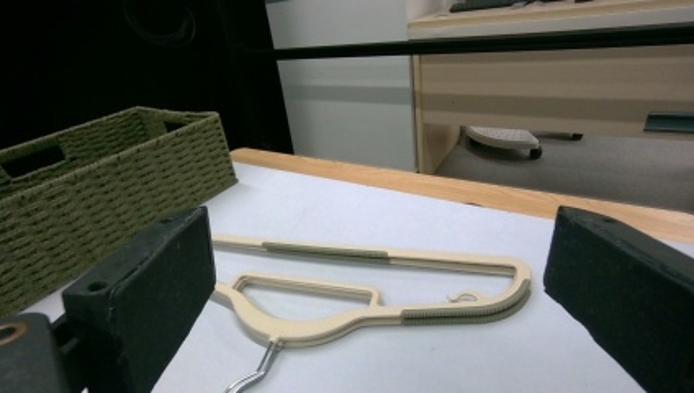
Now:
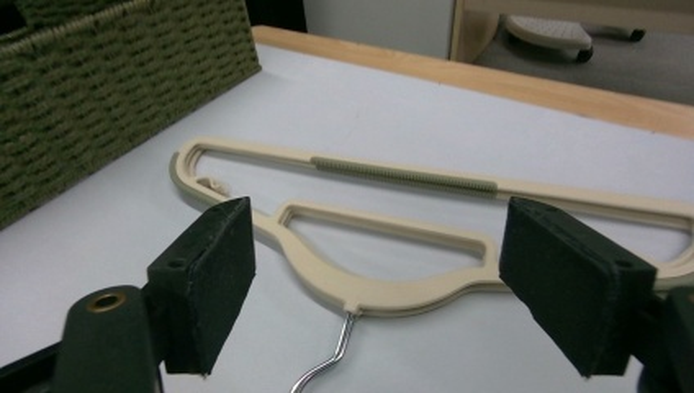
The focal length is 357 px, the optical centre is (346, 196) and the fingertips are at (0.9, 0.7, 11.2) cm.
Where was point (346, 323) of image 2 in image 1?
[271, 352]
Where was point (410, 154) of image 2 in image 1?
[335, 237]
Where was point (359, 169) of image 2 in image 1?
[295, 249]
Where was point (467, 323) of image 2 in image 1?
[354, 347]
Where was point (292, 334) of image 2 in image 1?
[232, 363]
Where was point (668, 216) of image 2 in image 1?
[500, 267]
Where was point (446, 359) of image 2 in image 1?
[337, 371]
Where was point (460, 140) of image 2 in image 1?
[373, 224]
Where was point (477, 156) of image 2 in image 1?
[382, 235]
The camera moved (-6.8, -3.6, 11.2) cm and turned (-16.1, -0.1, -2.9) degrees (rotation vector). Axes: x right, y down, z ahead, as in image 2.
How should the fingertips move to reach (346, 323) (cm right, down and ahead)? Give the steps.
Same point in image 1: (271, 352)
Lens distortion: small
With the camera's turn undone = (271, 352) rotated by (16.1, 0.1, 2.9) degrees = (272, 239)
Shift in y = 239 - 323 = -84 px
Pixels from centre = 239 - 196 = 43 px
Depth = (focal length × move down - pixels from centre × move ahead) / shift = (357 × (-3.6) - 43 × 11.2) / (-84) = (-1285.2 - 481.6) / (-84) = -1766.8 / (-84) = 21.0 cm
Right of the camera = (x - centre x) × depth / focal length = (346 - 346) × 21.0 / 357 = 0.0 cm
Down from the camera = (y - centre y) × depth / focal length = (323 - 196) × 21.0 / 357 = 7.5 cm
From the fingertips = (right, down, depth) - fingertips = (0.0, 7.5, 21.0) - (0.9, 0.7, 11.2) = (-0.9, 6.8, 9.8) cm
Is that point where the fingertips would close? no
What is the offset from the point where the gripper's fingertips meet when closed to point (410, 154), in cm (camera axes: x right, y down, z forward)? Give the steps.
Same point in image 1: (335, 237)
Lens distortion: small
With the camera's turn undone = (335, 237) rotated by (16.1, 0.1, 2.9) degrees = (336, 135)
Shift in x = 336 - 410 = -74 px
Pixels from centre = 336 - 346 = -10 px
Depth = (focal length × move right - pixels from centre × move ahead) / shift = (357 × (-6.8) - (-10) × 11.2) / (-74) = (-2427.6 - (-112)) / (-74) = -2315.6 / (-74) = 31.3 cm
Right of the camera = (x - centre x) × depth / focal length = (410 - 346) × 31.3 / 357 = 5.6 cm
Down from the camera = (y - centre y) × depth / focal length = (154 - 196) × 31.3 / 357 = -3.7 cm
From the fingertips = (right, down, depth) - fingertips = (5.6, -3.7, 31.3) - (0.9, 0.7, 11.2) = (4.7, -4.4, 20.1) cm
Is that point where the fingertips would close? no
